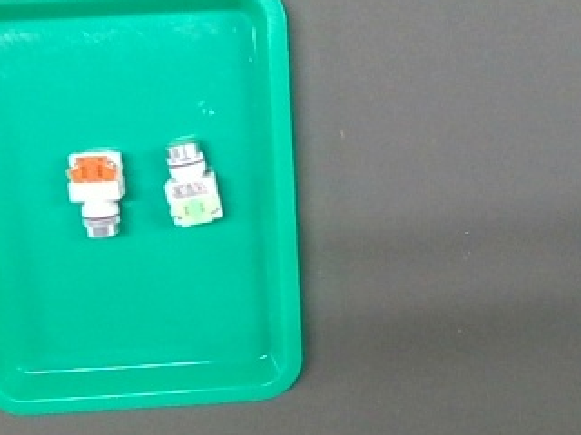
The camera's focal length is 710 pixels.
Prompt: Tell me the distance between the camera and the spot at pixel column 347, row 312. Answer in a sentence.
Response: The camera sees the spot at pixel column 347, row 312 at a depth of 591 millimetres.

Prompt: The spot at pixel column 24, row 55 to the spot at pixel column 529, row 209, how far? Reply in plain English.
Response: Straight-line distance, the spot at pixel column 24, row 55 to the spot at pixel column 529, row 209: 415 millimetres.

Prompt: Estimate the camera's range to the spot at pixel column 529, row 209. Answer in a sentence.
Response: The distance between the camera and the spot at pixel column 529, row 209 comes out to 579 millimetres.

Prompt: From this vantage point, how far off is the spot at pixel column 24, row 55? Answer in a sentence.
Response: Seen from the camera, the spot at pixel column 24, row 55 lies at a depth of 530 millimetres.

Prompt: Range to the spot at pixel column 276, row 426? Answer in a sentence.
Response: From the viewpoint of this photo, the spot at pixel column 276, row 426 is 611 millimetres away.

Prompt: How far is the spot at pixel column 44, row 222 from where the picture was taken? Answer in a sentence.
Response: The estimated depth of the spot at pixel column 44, row 222 from the camera is 559 millimetres.

Prompt: how far away is the spot at pixel column 483, row 307 from the camera in this shot
Answer in a sentence.
Response: Relative to the camera, the spot at pixel column 483, row 307 sits at a depth of 596 millimetres.

